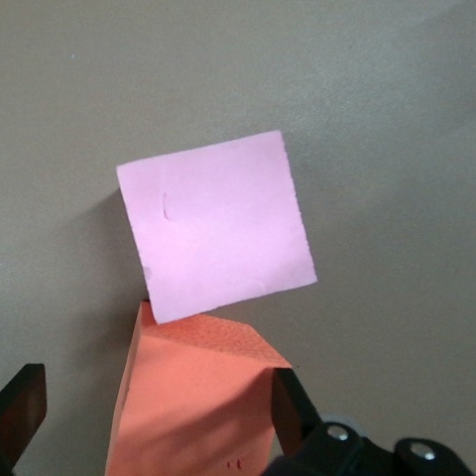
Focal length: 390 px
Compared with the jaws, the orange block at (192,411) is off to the right.
